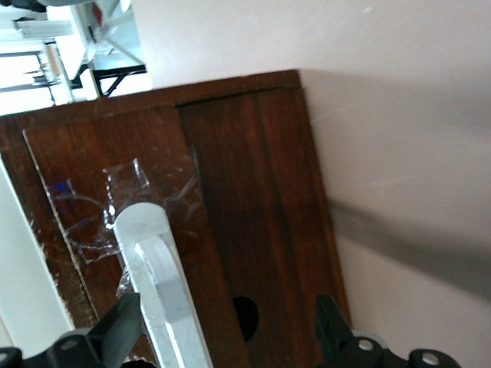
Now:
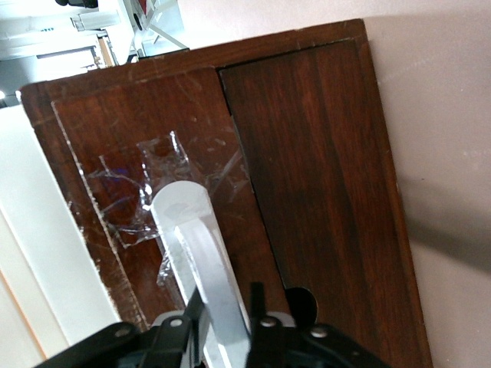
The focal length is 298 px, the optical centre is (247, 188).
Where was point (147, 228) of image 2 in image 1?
[109, 245]
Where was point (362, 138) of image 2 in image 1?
[297, 167]
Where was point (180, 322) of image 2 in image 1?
on the gripper
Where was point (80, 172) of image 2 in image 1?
[48, 194]
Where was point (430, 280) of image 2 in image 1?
[355, 287]
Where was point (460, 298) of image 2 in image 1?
[377, 301]
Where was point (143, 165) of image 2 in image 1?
[108, 189]
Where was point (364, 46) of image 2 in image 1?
[299, 91]
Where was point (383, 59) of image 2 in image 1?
[314, 103]
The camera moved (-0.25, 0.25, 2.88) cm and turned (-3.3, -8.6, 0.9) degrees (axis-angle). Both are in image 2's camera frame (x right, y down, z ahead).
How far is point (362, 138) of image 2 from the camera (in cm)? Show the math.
In image 1: (297, 167)
Lens distortion: small
With the camera's turn undone = (297, 167) rotated by (3.3, 8.6, -0.9) degrees = (345, 147)
Shift in x = 345 - 362 = -17 px
Pixels from centre = 345 - 247 = 98 px
Depth = (focal length × move right - pixels from centre × move ahead) / shift = (298 × (-0.25) - 98 × 2.88) / (-17) = (-74.5 - 282.24) / (-17) = -356.74 / (-17) = 21.0 cm
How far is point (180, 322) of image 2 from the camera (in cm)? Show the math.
In image 1: it moves with the camera, so can't triangulate
Depth by eye ≈ 11.4 cm
